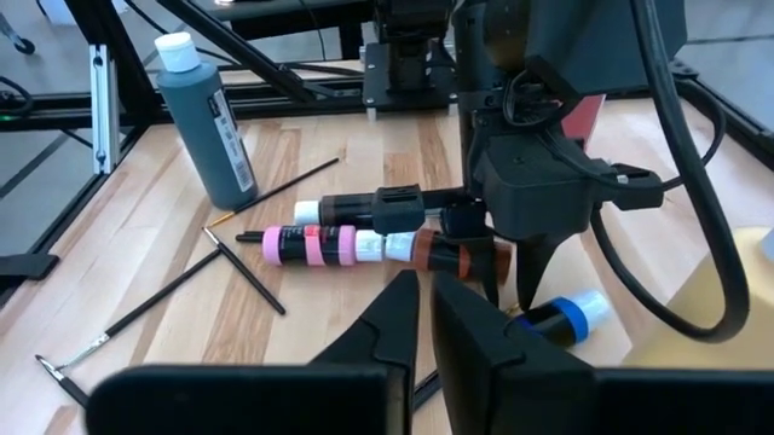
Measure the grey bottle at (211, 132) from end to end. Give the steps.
Actual size ≈ 15.9 cm
Opposite edges: (167, 35), (244, 203)
Size in the image = √((244 − 167)² + (203 − 35)²) = 185 px
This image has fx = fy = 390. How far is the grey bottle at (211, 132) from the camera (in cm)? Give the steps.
Depth = focal length × actual size / size in the image = 390 × 15.9 / 185 = 33.5 cm
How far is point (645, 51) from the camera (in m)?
0.132
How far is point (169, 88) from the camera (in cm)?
31.1
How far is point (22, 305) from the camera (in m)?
0.325
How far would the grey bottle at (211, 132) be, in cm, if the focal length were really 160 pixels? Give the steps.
Depth = focal length × actual size / size in the image = 160 × 15.9 / 185 = 13.8 cm
